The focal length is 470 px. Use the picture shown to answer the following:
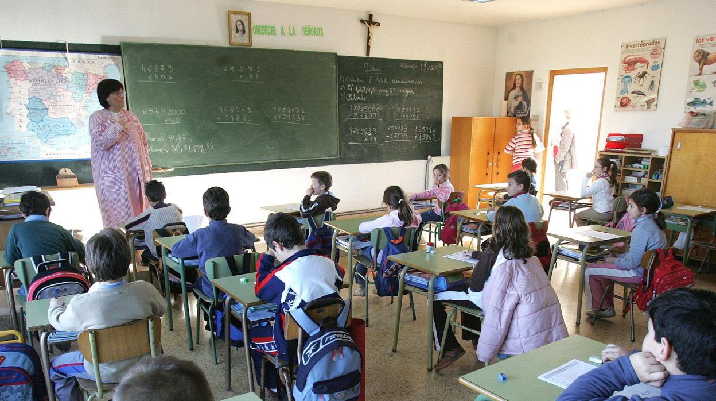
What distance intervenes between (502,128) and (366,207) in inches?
113

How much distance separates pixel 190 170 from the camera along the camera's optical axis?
20.1 feet

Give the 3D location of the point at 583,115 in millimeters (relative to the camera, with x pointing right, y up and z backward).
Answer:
(4486, 1686, -9438)

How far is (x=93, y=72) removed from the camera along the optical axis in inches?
209

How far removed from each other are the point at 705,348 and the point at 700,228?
207 inches

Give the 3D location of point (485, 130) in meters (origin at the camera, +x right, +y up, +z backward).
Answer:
(2.21, 1.21, -8.23)

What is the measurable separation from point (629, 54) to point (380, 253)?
553 cm

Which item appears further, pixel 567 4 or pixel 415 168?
pixel 415 168

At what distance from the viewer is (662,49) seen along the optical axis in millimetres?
6477

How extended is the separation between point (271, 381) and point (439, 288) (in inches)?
45.7

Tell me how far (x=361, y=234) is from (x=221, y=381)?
159 cm

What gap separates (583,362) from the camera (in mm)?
1747

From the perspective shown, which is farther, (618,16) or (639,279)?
(618,16)

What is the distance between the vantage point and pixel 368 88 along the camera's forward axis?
24.5ft

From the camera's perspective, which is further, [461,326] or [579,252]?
[579,252]

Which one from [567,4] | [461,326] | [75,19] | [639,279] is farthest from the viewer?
[567,4]

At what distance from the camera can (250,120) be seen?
647 centimetres

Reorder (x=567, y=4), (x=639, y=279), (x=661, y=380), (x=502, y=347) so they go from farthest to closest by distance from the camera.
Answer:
(x=567, y=4) > (x=639, y=279) > (x=502, y=347) > (x=661, y=380)

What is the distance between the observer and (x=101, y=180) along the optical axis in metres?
4.59

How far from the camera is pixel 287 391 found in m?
2.30

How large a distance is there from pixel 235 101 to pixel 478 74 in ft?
15.1

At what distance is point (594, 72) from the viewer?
7.39 metres

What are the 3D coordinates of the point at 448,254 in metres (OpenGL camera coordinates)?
(0.63, -0.37, -3.29)
